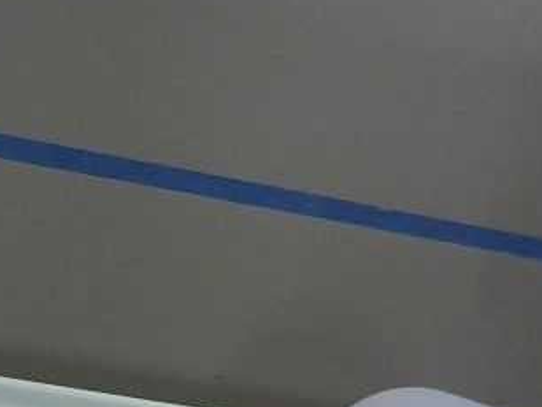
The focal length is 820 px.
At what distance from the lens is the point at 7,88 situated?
32.9cm

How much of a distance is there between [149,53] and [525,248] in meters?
0.189

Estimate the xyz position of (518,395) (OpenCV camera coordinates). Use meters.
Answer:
(0.110, 0.085, 0.367)

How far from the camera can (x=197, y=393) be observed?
0.335m

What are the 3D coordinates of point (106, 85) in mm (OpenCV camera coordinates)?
(-69, -49, 338)

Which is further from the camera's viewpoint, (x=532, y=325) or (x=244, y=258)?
(x=532, y=325)

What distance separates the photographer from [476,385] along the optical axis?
363mm

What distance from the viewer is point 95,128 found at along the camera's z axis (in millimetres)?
335

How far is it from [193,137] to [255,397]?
0.111m

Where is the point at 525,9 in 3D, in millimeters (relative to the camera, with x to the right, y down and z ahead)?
(120, -91, 384)

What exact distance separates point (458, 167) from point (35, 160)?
7.27 inches

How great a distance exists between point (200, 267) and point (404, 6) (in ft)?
0.493

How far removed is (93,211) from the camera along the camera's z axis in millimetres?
332

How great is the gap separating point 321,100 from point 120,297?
121 mm

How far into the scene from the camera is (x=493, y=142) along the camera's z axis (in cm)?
37.4

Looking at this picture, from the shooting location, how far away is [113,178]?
33.6cm

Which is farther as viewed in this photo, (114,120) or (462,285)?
(462,285)

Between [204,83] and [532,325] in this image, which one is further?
[532,325]

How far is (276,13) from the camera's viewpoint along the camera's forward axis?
0.357 m

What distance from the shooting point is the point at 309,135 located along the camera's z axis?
35.6cm

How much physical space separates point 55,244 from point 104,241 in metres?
0.019
